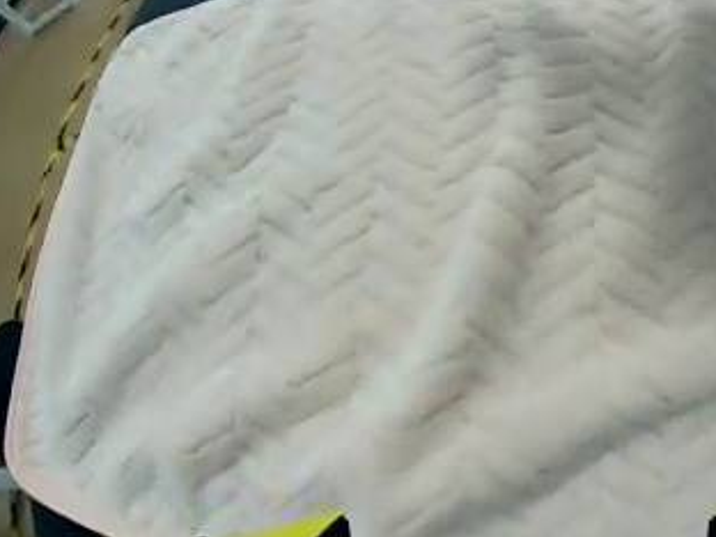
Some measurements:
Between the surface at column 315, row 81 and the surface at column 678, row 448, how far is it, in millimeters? 226 millimeters
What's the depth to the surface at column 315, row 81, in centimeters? 22.7 centimeters
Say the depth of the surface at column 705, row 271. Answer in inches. 5.9 inches
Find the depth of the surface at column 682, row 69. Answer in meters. 0.173 meters
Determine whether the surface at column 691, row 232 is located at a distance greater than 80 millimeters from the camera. yep
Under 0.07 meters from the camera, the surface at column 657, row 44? nope
